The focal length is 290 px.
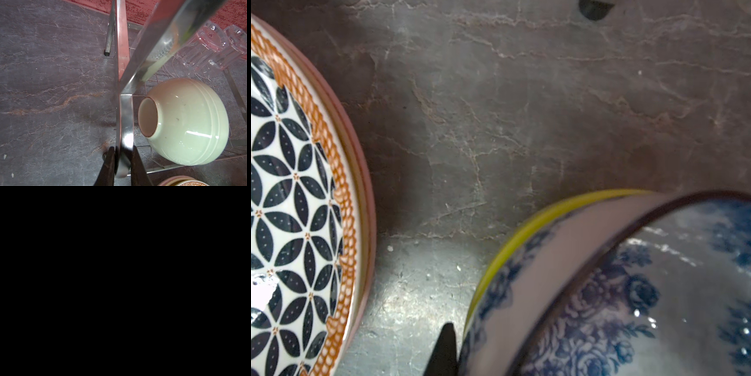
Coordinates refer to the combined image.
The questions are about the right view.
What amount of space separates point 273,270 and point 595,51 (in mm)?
192

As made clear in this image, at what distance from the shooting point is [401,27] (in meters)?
0.14

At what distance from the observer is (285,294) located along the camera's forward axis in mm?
131

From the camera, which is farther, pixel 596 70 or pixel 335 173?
pixel 596 70

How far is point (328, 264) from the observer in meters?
0.12

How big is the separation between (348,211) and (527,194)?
9.0 centimetres

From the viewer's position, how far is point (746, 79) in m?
0.17

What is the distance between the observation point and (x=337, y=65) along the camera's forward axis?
0.14 m

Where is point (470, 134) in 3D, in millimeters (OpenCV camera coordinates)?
(-17, -27, 154)

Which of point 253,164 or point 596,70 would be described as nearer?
point 253,164

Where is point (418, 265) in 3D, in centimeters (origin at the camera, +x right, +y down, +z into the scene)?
(-4.6, 3.9, 15.7)

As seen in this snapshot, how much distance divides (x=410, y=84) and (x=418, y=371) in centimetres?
14.7

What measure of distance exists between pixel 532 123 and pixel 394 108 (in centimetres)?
7.3

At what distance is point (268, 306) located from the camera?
0.13 metres

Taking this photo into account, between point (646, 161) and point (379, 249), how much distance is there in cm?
15.1

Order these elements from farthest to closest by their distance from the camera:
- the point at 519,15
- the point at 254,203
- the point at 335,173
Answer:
1. the point at 519,15
2. the point at 254,203
3. the point at 335,173

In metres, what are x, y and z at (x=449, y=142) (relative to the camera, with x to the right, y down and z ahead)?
(-0.028, -0.023, 0.153)

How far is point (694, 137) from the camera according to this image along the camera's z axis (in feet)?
0.55

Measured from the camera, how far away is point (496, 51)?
0.499 feet

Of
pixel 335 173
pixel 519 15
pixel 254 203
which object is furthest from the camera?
pixel 519 15

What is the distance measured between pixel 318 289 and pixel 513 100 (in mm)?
127

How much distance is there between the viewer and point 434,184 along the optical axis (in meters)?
0.15

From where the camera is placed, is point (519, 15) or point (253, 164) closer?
point (253, 164)
